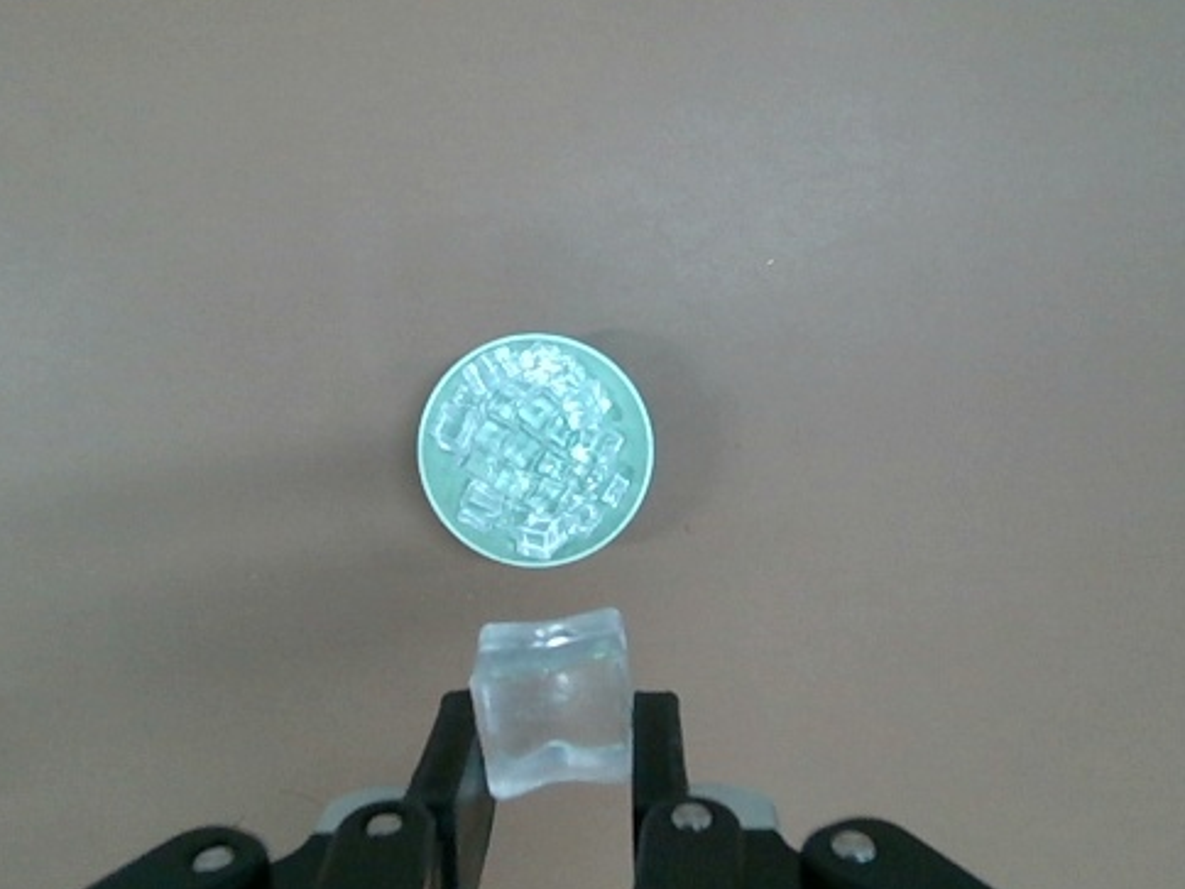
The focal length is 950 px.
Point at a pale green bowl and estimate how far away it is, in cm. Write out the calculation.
Location: (434, 449)
Edges: (417, 450), (652, 450)
Size in the image = 652 − 417 = 235 px
Real size ≈ 13.5 cm
Depth = focal length × real size / size in the image = 950 × 13.5 / 235 = 54.6 cm
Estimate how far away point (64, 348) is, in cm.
58.1
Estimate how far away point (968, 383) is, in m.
0.594
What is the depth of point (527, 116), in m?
0.574
